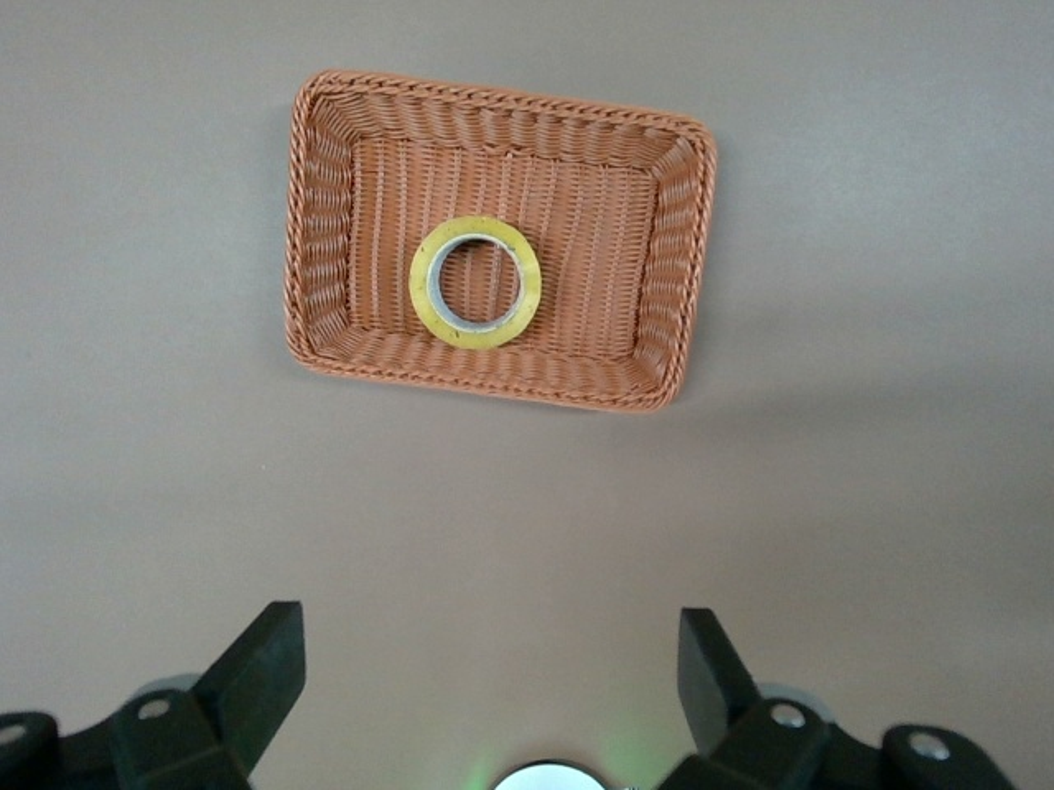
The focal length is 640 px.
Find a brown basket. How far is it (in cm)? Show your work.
Pixel: (605, 185)
Edges: (288, 215), (700, 268)
Apparent size = √((700 − 288)² + (268 − 215)²) = 415 px
Actual size ≈ 34.3 cm
Depth = focal length × actual size / apparent size = 640 × 34.3 / 415 = 52.9 cm
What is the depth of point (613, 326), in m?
0.60
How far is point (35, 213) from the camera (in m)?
0.59
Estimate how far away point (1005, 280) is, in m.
0.59
